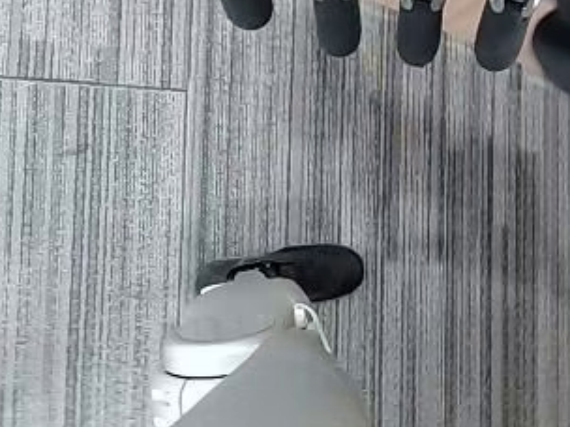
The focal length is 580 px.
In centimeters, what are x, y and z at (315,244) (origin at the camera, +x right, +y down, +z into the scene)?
(3.6, 3.5, 67.0)

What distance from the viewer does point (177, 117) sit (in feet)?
2.178

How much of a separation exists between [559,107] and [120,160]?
0.521 metres

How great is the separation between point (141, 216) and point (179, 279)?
79mm

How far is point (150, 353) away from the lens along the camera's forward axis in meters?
0.658

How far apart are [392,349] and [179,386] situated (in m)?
0.357

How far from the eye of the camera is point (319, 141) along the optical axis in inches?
26.47

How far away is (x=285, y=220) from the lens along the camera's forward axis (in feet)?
2.195

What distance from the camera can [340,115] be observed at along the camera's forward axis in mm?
675

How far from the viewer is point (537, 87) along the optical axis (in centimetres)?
69.1

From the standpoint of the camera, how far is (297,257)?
0.649 meters

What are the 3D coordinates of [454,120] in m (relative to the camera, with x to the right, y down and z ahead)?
(0.204, -0.113, 0.684)

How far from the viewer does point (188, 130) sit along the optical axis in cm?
66.4

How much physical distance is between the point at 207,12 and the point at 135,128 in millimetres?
151

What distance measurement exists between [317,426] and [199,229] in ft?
1.557

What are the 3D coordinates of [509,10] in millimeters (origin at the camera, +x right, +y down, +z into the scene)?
(60, -55, 149)

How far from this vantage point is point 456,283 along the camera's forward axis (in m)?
0.683

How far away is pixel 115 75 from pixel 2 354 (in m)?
0.307
